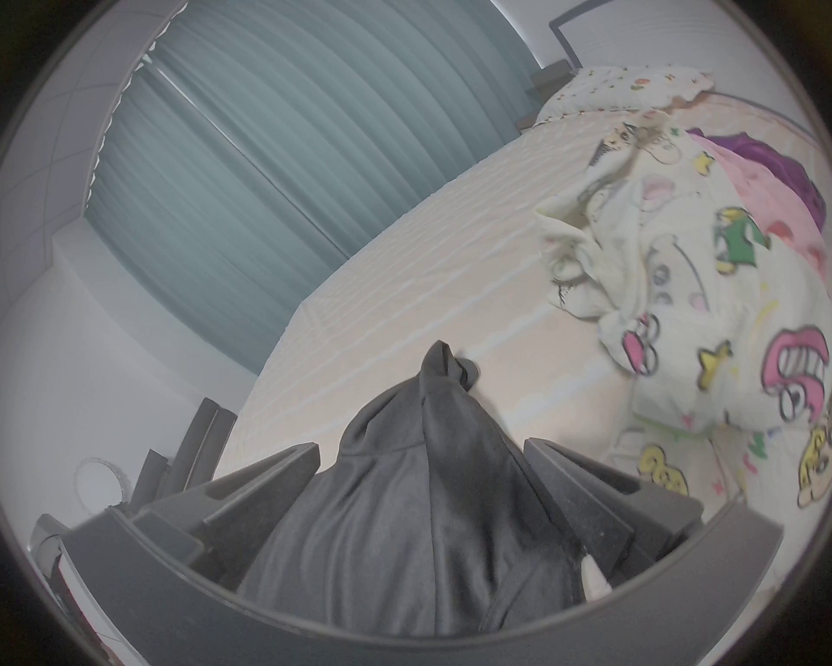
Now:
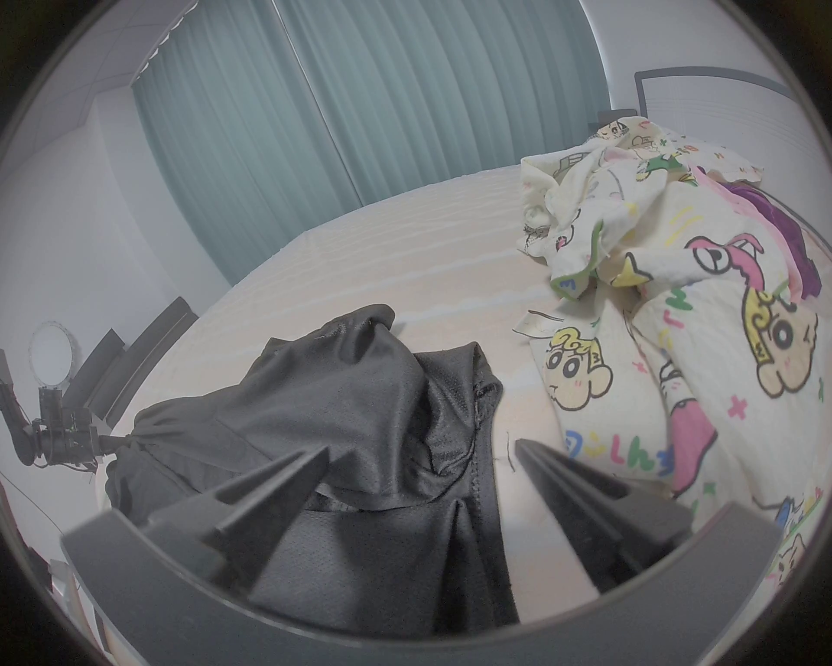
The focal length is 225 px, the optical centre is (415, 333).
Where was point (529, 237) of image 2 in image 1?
[561, 289]
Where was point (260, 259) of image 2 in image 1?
[269, 338]
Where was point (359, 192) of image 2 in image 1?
[338, 244]
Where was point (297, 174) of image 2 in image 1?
[272, 248]
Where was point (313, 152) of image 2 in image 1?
[280, 222]
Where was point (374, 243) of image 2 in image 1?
[381, 316]
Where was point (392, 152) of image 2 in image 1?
[354, 195]
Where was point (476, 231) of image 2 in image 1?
[490, 280]
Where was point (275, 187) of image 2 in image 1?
[257, 267]
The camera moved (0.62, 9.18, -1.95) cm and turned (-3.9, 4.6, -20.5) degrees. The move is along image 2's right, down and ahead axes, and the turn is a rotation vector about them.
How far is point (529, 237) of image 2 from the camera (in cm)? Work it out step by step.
Same point in image 1: (561, 289)
Lens distortion: too large to triangulate
Estimated depth ≈ 20.6 cm
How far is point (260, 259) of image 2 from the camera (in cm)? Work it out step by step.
Same point in image 1: (269, 338)
Lens distortion: too large to triangulate
Estimated depth ≈ 173.7 cm
